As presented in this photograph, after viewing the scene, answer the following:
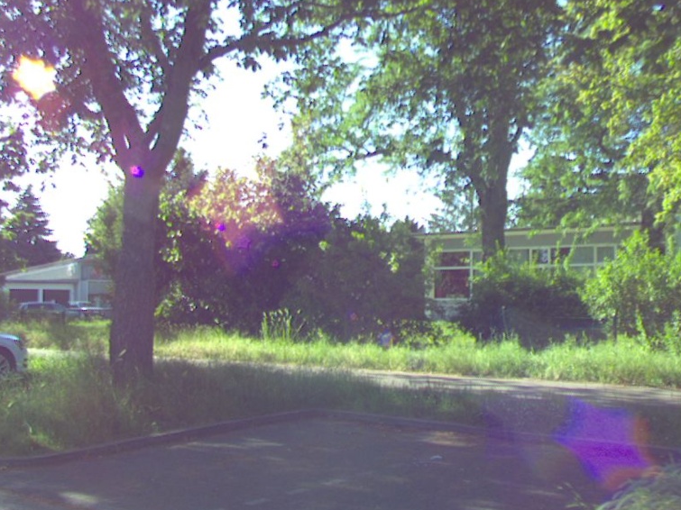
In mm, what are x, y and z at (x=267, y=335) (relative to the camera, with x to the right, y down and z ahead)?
(-1704, 1832, 20880)

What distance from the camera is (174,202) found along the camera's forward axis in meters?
25.2

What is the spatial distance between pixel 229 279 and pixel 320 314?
3.13m

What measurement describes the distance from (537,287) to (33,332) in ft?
55.1

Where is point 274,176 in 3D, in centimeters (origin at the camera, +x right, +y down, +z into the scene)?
(-162, -188, 2212)

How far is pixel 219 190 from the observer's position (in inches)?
925

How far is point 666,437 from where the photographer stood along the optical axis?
882cm

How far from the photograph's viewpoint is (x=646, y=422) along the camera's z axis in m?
9.27

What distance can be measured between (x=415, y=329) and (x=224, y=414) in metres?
9.69

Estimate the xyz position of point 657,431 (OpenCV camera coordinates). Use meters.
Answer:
(3.17, 1.72, 9.12)

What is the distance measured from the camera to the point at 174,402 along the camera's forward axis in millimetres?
10282

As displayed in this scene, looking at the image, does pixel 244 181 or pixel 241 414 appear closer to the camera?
pixel 241 414

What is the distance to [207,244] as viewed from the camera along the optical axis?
22.8 meters

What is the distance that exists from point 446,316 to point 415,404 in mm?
9798

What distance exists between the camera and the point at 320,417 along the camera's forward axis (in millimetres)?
10956

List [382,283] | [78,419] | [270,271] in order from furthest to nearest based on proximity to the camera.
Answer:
[270,271] → [382,283] → [78,419]

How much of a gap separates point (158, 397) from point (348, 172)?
2621 cm

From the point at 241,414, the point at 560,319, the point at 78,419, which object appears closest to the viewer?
the point at 78,419

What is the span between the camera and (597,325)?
18.5 m

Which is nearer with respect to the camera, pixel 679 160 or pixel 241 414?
pixel 241 414

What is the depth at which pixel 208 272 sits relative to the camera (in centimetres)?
2361

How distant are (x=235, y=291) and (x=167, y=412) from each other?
12.9 metres

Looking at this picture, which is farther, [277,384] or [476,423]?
[277,384]
